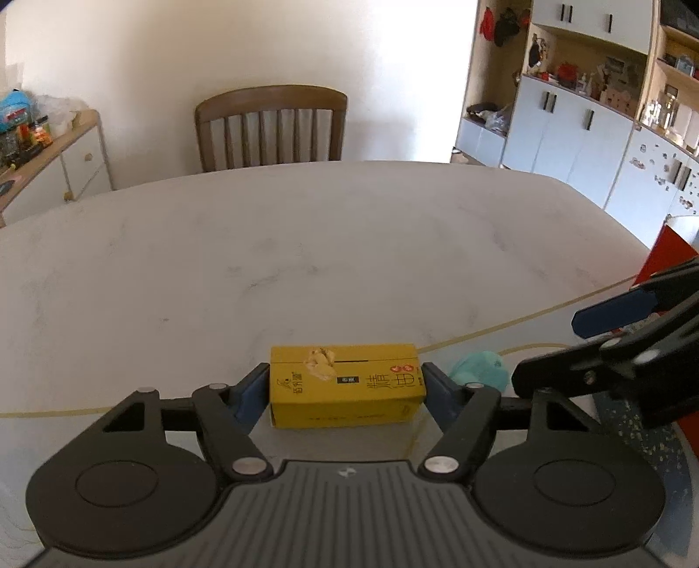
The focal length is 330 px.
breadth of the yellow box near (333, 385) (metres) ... 0.04
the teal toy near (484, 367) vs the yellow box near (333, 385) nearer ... yellow box
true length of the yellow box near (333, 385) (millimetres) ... 66
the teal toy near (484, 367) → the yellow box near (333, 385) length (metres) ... 0.08
